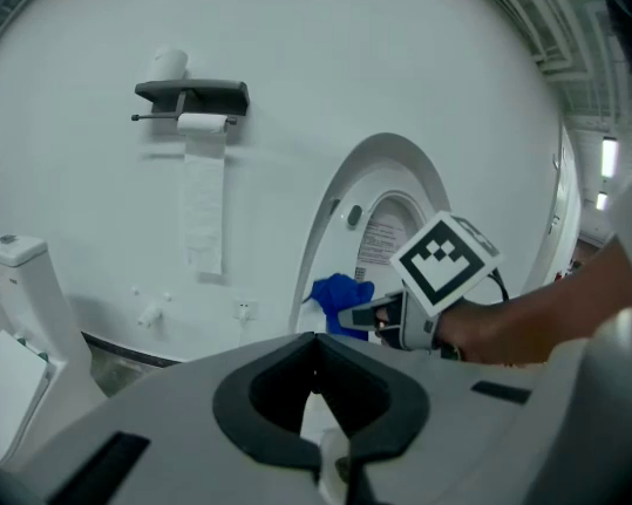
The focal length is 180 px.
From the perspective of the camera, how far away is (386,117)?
1.406 ft

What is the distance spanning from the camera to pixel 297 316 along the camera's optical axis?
26.1 cm

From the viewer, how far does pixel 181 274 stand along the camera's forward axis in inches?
19.16

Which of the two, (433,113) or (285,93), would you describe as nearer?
(285,93)

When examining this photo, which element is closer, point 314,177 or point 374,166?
point 374,166

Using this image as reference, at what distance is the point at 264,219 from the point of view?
0.48 metres

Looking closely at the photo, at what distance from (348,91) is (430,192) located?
358 mm

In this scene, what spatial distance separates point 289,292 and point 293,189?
0.33 meters

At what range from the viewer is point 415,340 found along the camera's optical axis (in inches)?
5.26

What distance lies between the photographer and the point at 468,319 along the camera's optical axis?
12.3 centimetres

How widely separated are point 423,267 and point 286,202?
40.6 cm

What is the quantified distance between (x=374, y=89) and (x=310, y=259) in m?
0.54

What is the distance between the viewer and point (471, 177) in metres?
0.56

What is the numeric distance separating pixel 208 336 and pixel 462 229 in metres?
0.80

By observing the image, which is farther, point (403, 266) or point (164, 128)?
point (164, 128)

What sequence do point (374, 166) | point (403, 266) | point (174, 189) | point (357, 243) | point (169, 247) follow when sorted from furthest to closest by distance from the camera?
point (169, 247) → point (174, 189) → point (374, 166) → point (357, 243) → point (403, 266)

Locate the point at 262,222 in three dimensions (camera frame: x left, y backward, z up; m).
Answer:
(0.151, -0.478, 0.085)

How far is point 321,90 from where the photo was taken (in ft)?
1.23

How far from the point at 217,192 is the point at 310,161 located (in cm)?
25.3

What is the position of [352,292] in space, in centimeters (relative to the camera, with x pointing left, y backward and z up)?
(-5.1, -24.5, -5.7)

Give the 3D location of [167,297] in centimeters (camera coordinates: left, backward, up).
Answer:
(52.1, -50.3, -16.1)

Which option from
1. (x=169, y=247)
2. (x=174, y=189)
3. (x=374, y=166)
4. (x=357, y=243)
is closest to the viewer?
(x=357, y=243)

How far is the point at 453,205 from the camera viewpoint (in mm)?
581
